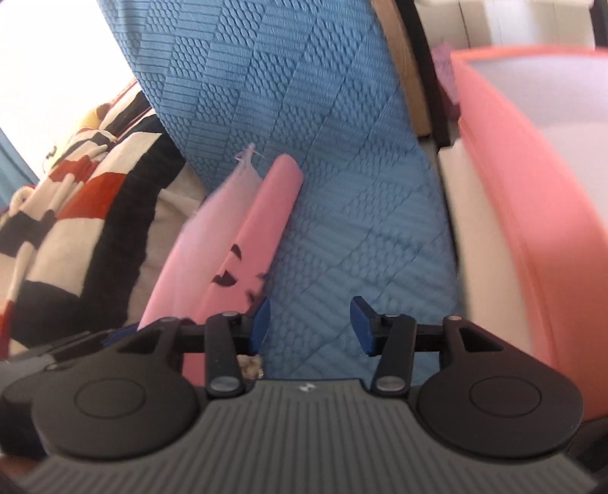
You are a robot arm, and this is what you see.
Guess how far the point at (423, 232) is from the lens.
a: 42 cm
b: 26 cm
c: 16 cm
d: 10 cm
b: 26 cm
closer to camera: the point at (158, 93) or the point at (428, 334)?
a: the point at (428, 334)
b: the point at (158, 93)
a: the point at (428, 334)
Which is the more faraway one, the point at (211, 67) or the point at (502, 108)?
a: the point at (211, 67)
b: the point at (502, 108)
a: the point at (211, 67)
Estimate the distance from the camera to the point at (464, 327).
a: 2 cm
b: 17 cm
c: 8 cm
d: 4 cm
c: 8 cm
Range to the point at (376, 389)?
a: 6 cm
b: 4 cm
a: 6 cm
